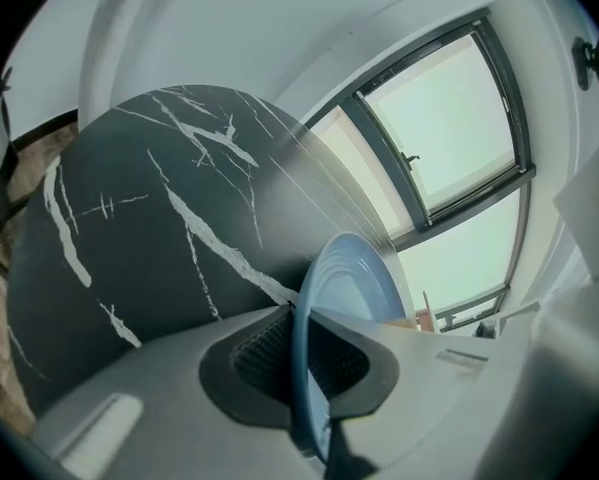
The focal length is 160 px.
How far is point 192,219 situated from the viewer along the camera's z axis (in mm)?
87

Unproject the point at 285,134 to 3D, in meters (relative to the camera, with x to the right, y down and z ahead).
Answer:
(-0.026, -0.199, 0.263)

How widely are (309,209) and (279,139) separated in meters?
0.14

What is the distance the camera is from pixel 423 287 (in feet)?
4.00

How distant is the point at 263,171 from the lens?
0.16 metres

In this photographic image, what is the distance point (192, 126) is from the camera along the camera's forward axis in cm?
10.9

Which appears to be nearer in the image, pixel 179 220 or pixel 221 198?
pixel 179 220

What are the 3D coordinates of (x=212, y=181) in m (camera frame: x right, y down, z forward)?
(-0.067, -0.045, 0.108)

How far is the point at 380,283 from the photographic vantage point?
0.23 m

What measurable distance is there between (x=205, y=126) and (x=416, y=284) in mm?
1641

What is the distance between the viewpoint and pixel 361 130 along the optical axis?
1.987 feet

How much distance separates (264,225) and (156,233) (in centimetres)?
8.0

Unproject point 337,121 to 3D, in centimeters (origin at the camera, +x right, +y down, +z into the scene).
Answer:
(18.6, -56.0, 62.7)

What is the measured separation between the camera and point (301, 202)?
0.634 ft

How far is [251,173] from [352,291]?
170mm

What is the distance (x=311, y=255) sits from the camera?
0.16 metres

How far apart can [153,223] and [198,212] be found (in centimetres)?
2.9

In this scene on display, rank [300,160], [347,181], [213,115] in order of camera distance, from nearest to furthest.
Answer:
[213,115]
[300,160]
[347,181]

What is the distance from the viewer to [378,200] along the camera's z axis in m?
0.88

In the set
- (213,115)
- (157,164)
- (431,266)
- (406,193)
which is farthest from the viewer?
(431,266)

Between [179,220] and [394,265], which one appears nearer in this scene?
[179,220]

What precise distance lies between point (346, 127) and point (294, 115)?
1.293 feet

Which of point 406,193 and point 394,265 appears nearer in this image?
point 394,265
